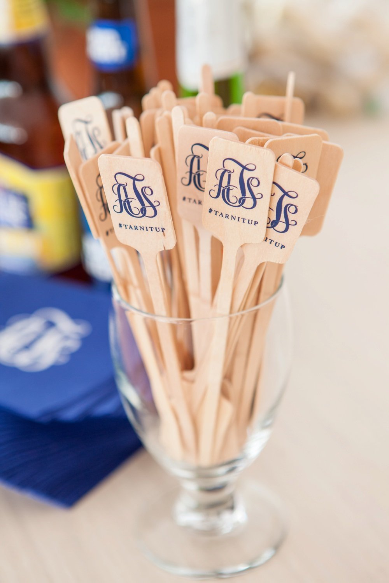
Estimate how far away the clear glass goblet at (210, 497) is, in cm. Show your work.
Edge pixels: (274, 296), (278, 547)
Real span ≈ 15.2 cm
Span in pixels = √((278 − 274)² + (547 − 296)²) = 251 px
Focal length ≈ 630 px
Distance = focal length × real span / span in pixels = 630 × 15.2 / 251 = 38.2 cm
